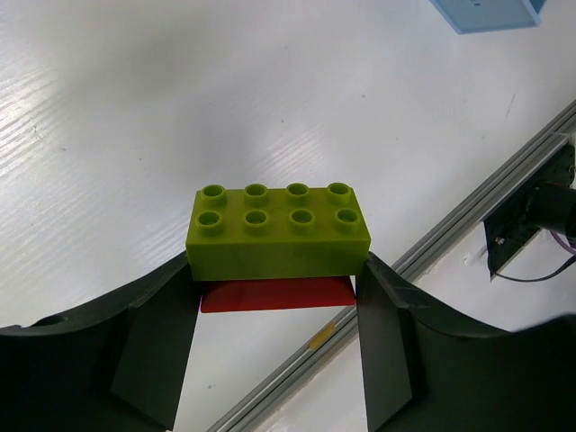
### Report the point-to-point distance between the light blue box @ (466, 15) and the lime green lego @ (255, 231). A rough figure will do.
Roughly 13 inches.

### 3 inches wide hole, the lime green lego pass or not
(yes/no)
yes

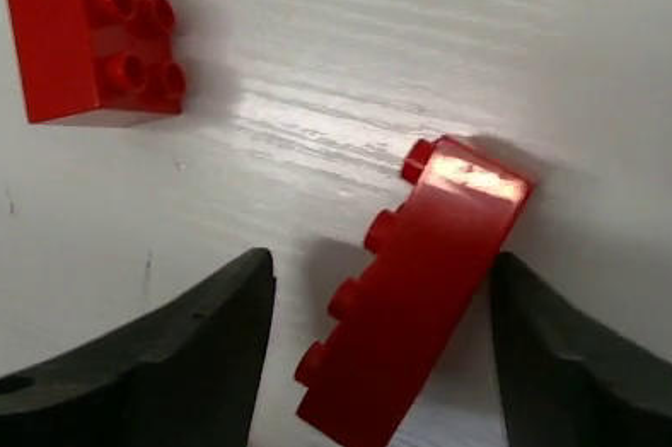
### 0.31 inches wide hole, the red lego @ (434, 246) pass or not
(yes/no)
no

